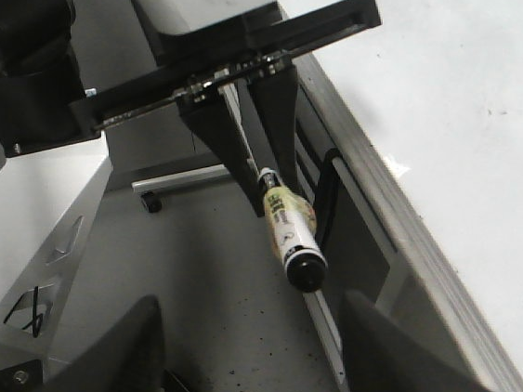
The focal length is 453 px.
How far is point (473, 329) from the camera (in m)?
0.23
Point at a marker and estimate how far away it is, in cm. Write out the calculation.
Position in the image: (289, 232)
Edges: (270, 234), (316, 222)
Size in pixels = sqrt((316 - 270)^2 + (234 - 222)^2) = 48 px
Physical size: about 2.0 cm
Distance from the camera = focal length * physical size / size in pixels = 453 * 2.0 / 48 = 18.9 cm
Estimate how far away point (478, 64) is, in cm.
27.9
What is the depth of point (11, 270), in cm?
44.9
